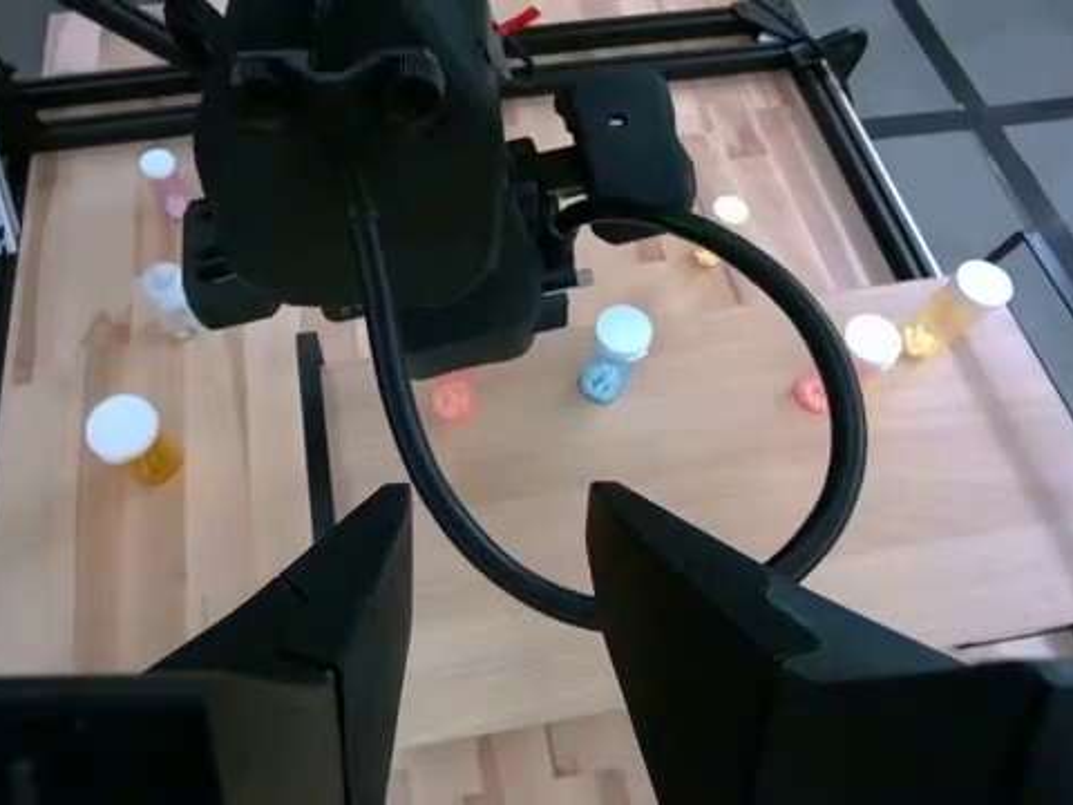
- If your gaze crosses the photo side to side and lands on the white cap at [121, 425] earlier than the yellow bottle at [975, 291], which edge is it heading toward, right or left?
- right
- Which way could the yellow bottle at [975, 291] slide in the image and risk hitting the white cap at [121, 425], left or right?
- left
